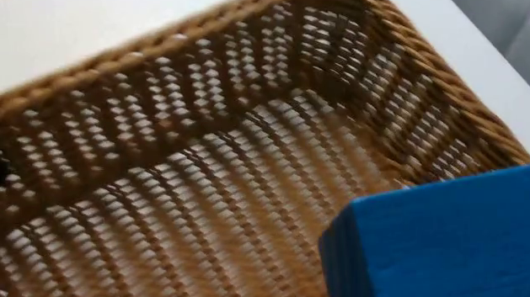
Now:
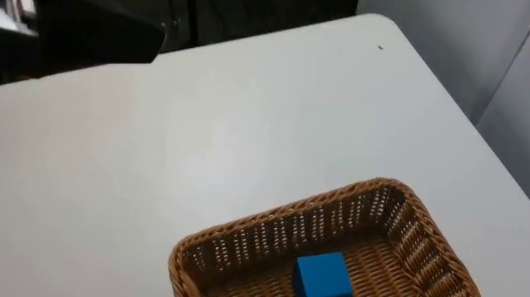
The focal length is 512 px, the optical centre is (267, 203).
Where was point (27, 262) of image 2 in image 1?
out of view
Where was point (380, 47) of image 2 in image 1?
out of view
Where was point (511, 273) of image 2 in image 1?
out of view
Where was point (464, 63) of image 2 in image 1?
out of view
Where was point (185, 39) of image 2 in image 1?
out of view
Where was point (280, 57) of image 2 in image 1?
out of view
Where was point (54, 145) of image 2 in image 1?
out of view
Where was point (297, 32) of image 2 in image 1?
out of view
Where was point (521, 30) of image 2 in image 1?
out of view
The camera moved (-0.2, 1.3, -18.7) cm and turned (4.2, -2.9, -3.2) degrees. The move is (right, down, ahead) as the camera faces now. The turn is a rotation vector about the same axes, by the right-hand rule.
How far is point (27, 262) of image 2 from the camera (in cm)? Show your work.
In image 1: out of view, so can't triangulate
Depth by eye ~ 57.2 cm
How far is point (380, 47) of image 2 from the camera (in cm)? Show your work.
In image 1: out of view, so can't triangulate
Depth by eye ~ 82.7 cm
